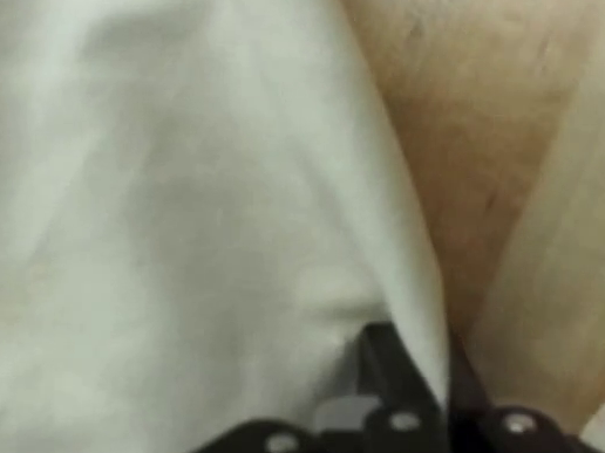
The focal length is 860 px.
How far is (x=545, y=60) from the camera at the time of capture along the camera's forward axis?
175mm

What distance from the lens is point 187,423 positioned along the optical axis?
0.17 meters

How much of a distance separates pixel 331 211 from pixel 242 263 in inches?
0.84

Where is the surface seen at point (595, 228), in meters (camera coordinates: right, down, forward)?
(0.056, 0.001, 0.168)

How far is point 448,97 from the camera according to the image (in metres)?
0.18

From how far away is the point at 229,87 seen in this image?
0.17m

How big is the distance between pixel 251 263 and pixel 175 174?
0.080ft

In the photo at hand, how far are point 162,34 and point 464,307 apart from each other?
0.08 m

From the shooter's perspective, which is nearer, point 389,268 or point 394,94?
point 389,268

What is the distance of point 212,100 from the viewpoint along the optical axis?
17.6 centimetres

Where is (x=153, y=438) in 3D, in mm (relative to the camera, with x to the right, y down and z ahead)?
(-30, 42, 167)

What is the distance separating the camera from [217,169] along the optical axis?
0.17m

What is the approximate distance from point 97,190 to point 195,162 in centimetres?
2.2

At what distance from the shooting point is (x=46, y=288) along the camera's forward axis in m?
0.18

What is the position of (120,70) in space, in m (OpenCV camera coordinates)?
(-0.038, -0.032, 0.180)

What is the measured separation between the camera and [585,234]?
0.553 feet

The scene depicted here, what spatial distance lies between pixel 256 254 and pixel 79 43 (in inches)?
2.32

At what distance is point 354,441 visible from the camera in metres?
0.13

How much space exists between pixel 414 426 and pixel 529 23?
9.1cm

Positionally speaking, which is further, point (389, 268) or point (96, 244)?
point (96, 244)
